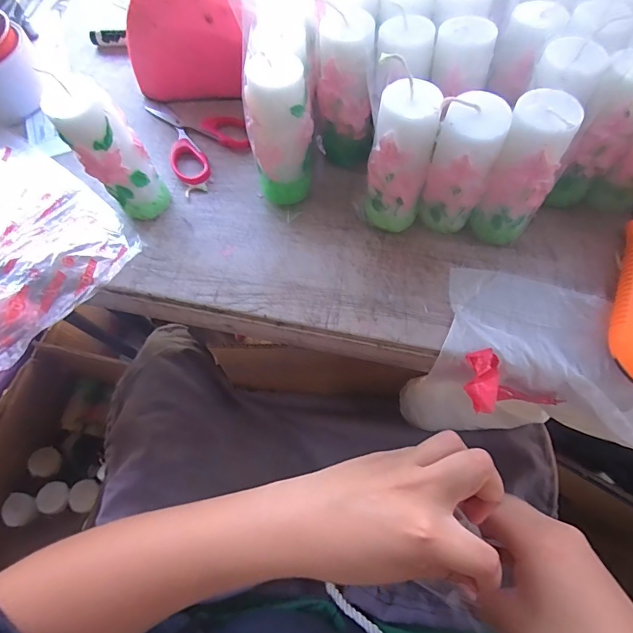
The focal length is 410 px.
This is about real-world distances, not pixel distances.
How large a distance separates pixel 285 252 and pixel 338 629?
0.352 m

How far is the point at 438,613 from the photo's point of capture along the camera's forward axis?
1.206 feet

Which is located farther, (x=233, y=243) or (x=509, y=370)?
(x=233, y=243)

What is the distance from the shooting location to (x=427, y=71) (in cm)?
28.3

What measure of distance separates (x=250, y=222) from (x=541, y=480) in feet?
1.217

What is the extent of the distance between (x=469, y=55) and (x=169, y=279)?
0.267 metres

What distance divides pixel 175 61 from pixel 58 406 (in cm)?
72.3

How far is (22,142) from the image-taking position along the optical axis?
39.3cm

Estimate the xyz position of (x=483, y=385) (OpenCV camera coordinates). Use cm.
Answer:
(11.2, 4.6, 27.8)

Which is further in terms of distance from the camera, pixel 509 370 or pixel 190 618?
pixel 190 618

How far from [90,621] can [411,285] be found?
300 millimetres

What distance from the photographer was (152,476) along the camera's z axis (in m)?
0.421

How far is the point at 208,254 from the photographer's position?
33.9cm

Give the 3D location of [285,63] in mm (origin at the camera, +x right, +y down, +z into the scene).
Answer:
(-20, -161, 263)

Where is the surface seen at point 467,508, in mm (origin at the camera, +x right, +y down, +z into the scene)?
(92, 117, 253)

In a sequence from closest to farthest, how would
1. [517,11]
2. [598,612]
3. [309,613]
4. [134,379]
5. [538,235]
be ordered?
[598,612] < [517,11] < [538,235] < [309,613] < [134,379]

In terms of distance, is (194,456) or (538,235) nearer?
(538,235)

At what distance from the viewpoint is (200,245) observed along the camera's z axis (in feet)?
1.121

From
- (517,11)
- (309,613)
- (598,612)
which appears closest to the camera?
(598,612)

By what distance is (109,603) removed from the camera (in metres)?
0.249

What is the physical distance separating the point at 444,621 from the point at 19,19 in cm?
70.7

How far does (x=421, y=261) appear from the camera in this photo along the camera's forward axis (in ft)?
1.070

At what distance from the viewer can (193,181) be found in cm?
36.3
